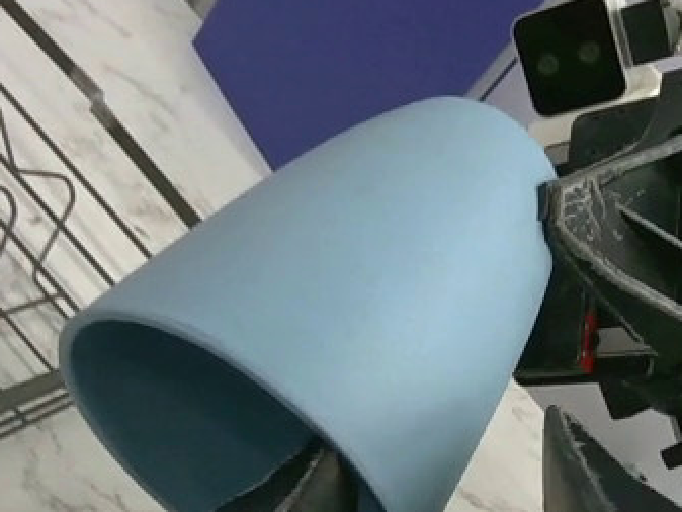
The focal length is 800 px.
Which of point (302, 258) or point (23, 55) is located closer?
point (302, 258)

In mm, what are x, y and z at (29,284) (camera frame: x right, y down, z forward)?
(-184, 18, 505)

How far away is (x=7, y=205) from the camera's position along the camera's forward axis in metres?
0.54

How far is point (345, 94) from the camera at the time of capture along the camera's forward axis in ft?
2.28

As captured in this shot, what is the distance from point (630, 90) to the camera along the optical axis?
0.30 m

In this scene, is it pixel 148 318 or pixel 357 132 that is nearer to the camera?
pixel 148 318

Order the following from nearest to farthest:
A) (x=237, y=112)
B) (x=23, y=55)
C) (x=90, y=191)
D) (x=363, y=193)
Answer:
(x=363, y=193) < (x=90, y=191) < (x=23, y=55) < (x=237, y=112)

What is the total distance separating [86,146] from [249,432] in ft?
1.62

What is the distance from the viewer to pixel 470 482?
23.88 inches

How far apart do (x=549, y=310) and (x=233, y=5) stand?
61.0cm

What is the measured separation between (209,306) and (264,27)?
67.0cm

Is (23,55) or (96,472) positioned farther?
(23,55)

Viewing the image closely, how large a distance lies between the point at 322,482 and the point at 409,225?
5.8 centimetres

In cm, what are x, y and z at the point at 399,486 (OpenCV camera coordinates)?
(1.0, 3.8, 12.9)

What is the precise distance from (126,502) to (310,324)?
0.35 metres

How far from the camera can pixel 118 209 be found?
0.60 m

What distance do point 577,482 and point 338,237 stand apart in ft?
0.20

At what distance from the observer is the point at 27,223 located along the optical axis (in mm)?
541

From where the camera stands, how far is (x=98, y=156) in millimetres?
628

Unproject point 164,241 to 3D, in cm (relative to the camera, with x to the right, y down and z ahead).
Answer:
(-12.6, -0.9, 60.5)

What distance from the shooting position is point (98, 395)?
0.523ft

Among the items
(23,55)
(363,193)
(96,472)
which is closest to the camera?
(363,193)

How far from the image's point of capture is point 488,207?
0.544 ft
